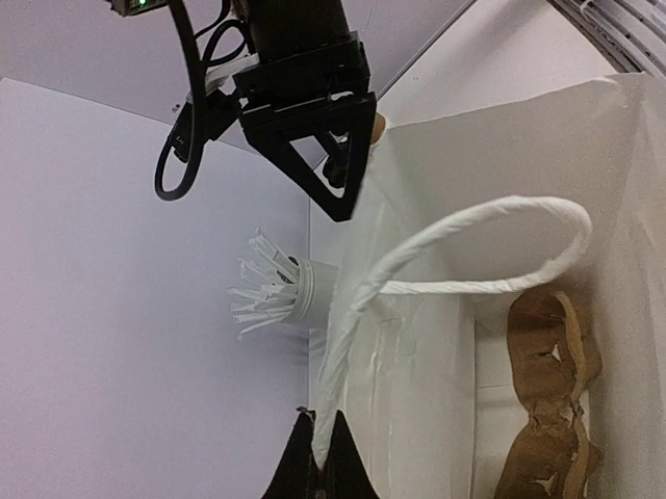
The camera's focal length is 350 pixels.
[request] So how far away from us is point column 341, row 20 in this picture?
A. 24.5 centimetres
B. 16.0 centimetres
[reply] B. 16.0 centimetres
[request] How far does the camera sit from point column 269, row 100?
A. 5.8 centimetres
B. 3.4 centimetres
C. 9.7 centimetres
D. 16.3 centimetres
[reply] D. 16.3 centimetres
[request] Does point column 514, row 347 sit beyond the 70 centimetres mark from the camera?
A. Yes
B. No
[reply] B. No
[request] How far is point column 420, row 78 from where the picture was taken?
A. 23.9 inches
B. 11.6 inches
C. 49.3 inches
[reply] A. 23.9 inches
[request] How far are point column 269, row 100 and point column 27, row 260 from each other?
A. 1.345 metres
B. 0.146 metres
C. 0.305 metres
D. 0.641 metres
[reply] D. 0.641 metres
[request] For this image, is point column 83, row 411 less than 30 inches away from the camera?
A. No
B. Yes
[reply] B. Yes
